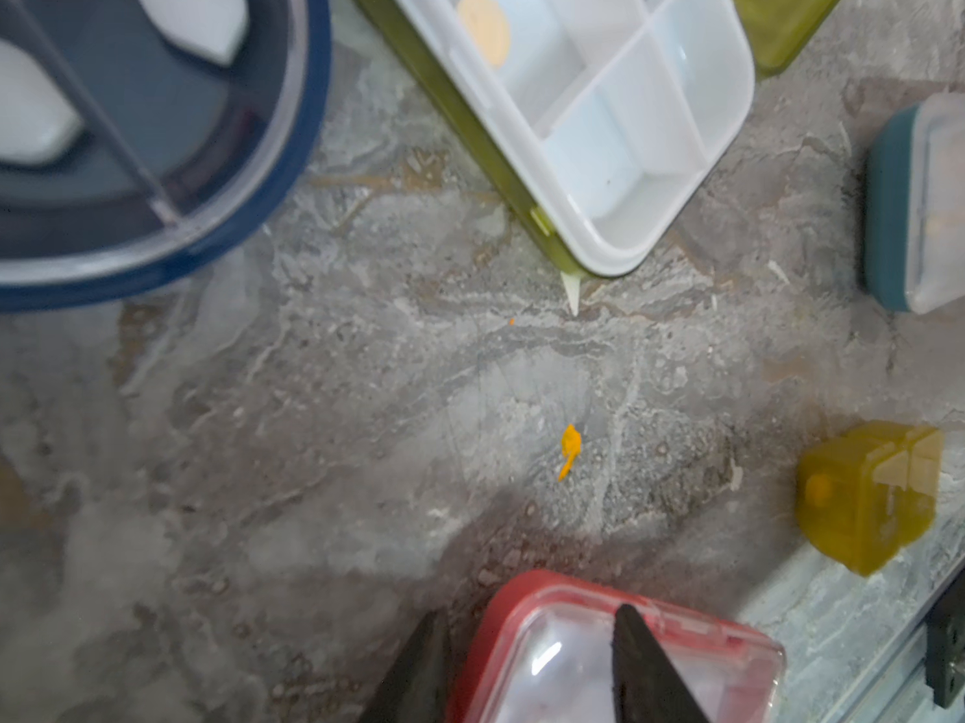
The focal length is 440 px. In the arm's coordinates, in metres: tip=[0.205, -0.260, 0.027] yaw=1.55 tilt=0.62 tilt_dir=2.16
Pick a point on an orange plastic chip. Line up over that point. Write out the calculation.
Orange plastic chip: at (569, 445)
Going straight down, the gripper lands at: (517, 611)
Offset right in the image ≈ 0.018 m
Offset up in the image ≈ 0.032 m
Image right, in the arm's axes = (cos(yaw), sin(yaw)) = (cos(1.55), sin(1.55)) = (0.021, 1.000)
Image up, in the arm's axes = (-sin(yaw), cos(yaw)) = (-1.000, 0.021)
Move = offset right × image right + offset up × image up = 0.018 × (0.021, 1.000) + 0.032 × (-1.000, 0.021) = (-0.032, 0.019) m
New position = tip + move = (0.205, -0.260) + (-0.032, 0.019) = (0.173, -0.241) m
Distance to move = √((-0.032)² + 0.019²) = 0.037 m
Already lined up (within 0.02 m)? 0.037 ≥ 0.02, so no
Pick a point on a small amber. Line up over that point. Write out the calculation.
Small amber: at (867, 493)
Going straight down, the gripper lands at: (517, 611)
Offset right in the image ≈ 0.127 m
Offset up in the image ≈ 0.007 m
Image right, in the arm's axes = (cos(yaw), sin(yaw)) = (cos(1.55), sin(1.55)) = (0.021, 1.000)
Image up, in the arm's axes = (-sin(yaw), cos(yaw)) = (-1.000, 0.021)
Move = offset right × image right + offset up × image up = 0.127 × (0.021, 1.000) + 0.007 × (-1.000, 0.021) = (-0.004, 0.127) m
New position = tip + move = (0.205, -0.260) + (-0.004, 0.127) = (0.201, -0.133) m
Distance to move = √((-0.004)² + 0.127²) = 0.127 m
Already lined up (within 0.02 m)? 0.127 ≥ 0.02, so no
